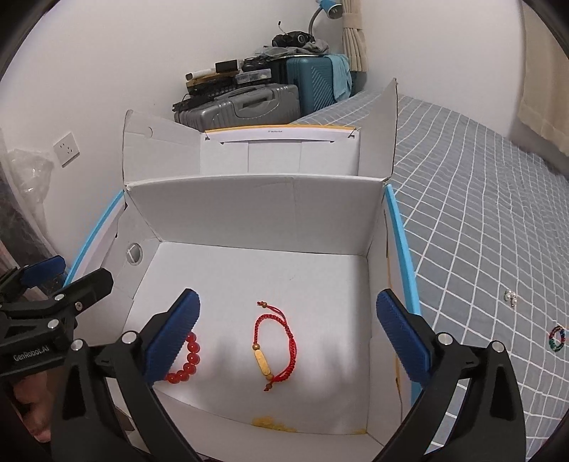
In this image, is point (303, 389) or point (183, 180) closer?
point (303, 389)

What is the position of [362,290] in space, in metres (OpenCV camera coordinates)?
(0.086, 0.070, 0.246)

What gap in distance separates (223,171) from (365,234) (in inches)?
13.07

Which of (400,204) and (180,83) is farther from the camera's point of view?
(180,83)

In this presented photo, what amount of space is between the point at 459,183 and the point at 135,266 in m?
0.701

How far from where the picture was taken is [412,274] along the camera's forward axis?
129 mm

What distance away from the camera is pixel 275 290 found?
10.11 inches

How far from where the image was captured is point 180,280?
10.81 inches

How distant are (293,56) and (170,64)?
0.497 m

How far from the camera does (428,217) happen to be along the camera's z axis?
338 millimetres

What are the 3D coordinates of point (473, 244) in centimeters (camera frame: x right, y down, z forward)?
(31.9, 2.2, 28.3)

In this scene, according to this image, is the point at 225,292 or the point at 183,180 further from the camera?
the point at 225,292

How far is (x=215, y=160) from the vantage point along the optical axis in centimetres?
44.3

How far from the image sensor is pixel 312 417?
15.4 centimetres

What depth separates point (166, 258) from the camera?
302mm

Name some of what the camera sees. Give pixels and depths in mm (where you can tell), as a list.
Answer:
- red cord bracelet (274, 347)
- open white cardboard box (256, 213): 249 mm
- grey checked bedspread (480, 220)
- dark multicoloured bead bracelet (557, 338)

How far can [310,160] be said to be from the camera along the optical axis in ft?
1.371

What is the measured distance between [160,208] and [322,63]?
0.889 m
